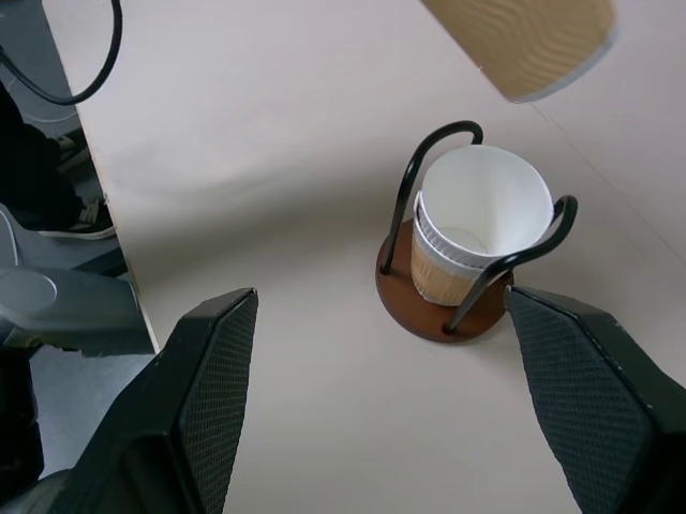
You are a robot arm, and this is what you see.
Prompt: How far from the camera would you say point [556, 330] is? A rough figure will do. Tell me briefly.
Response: I'd estimate 83 mm.

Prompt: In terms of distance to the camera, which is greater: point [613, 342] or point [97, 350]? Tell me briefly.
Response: Point [97, 350], I'd say.

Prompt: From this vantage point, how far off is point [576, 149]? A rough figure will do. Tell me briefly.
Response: That's 394 mm.

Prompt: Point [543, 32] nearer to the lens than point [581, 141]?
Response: Yep

